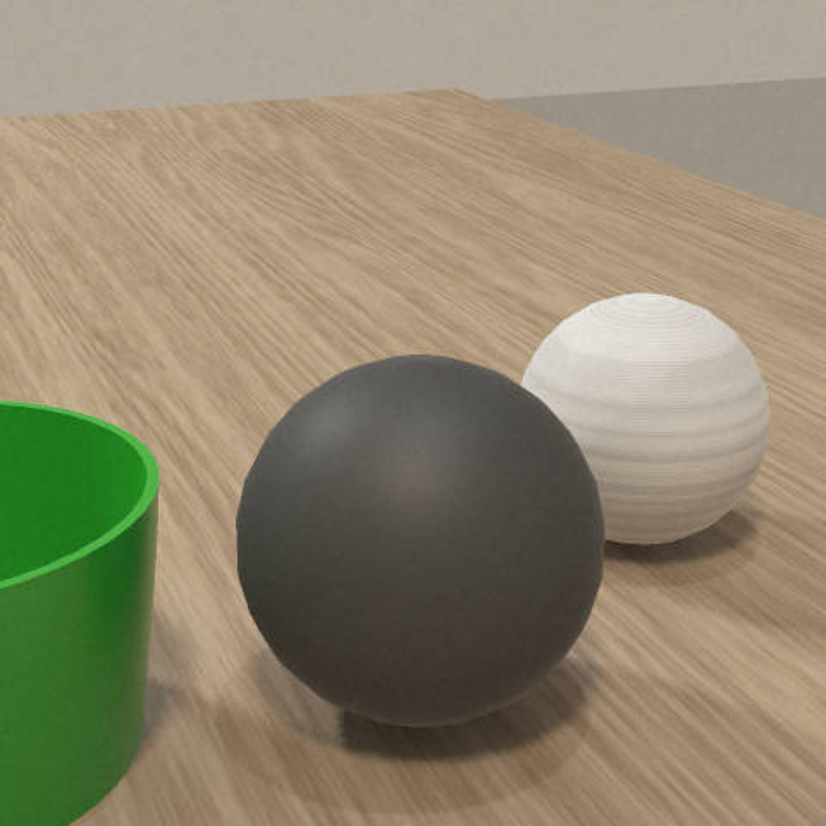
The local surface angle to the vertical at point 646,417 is 22°.
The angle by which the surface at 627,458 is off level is 90°.
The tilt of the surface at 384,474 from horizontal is 50°.
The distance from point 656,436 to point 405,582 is 9.6 centimetres.
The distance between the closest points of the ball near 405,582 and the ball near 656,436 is 3.0 centimetres.
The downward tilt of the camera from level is 20°.
